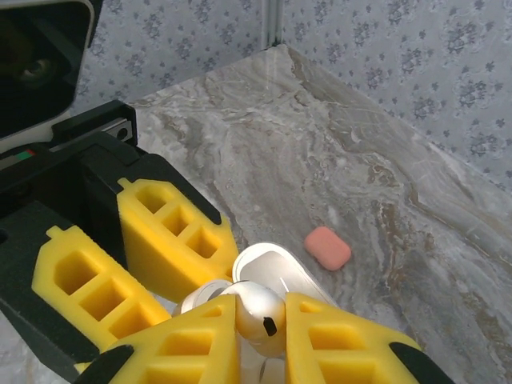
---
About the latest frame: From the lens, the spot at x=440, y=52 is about twenty inches away.
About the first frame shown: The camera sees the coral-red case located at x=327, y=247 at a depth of sixteen inches.
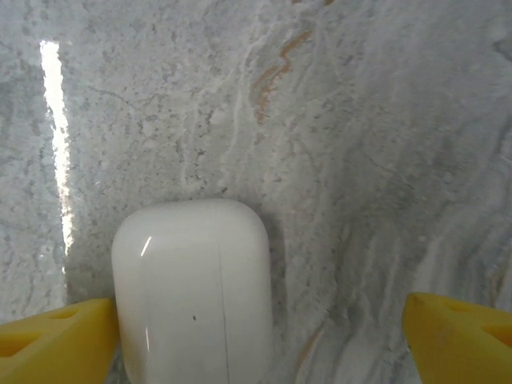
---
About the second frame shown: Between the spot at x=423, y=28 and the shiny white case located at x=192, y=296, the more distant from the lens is the spot at x=423, y=28.
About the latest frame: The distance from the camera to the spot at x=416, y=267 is five inches.
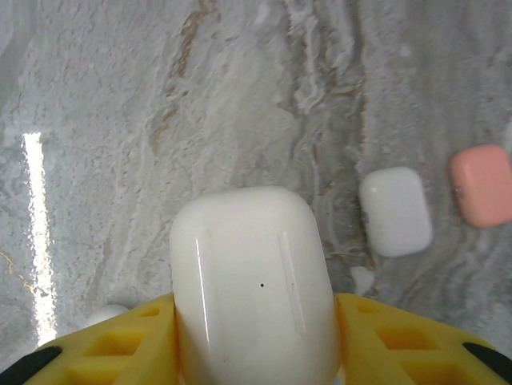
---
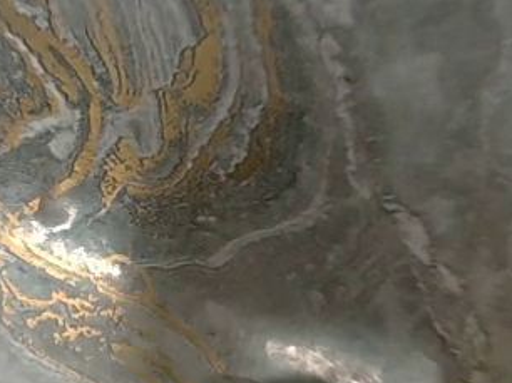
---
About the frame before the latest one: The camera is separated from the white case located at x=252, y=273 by three inches.
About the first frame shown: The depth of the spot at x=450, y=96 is twenty inches.
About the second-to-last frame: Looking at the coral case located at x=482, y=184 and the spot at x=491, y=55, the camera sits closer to the coral case located at x=482, y=184.
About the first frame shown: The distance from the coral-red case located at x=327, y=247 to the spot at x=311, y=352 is fourteen inches.
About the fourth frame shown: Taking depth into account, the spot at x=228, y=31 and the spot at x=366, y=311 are two inches apart.
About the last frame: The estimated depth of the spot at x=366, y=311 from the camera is four inches.
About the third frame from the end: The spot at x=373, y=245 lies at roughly four inches from the camera.
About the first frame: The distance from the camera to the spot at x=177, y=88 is twenty-six inches.
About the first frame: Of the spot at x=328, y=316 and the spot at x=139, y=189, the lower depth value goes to the spot at x=328, y=316.
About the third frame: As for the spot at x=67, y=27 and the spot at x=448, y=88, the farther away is the spot at x=448, y=88.
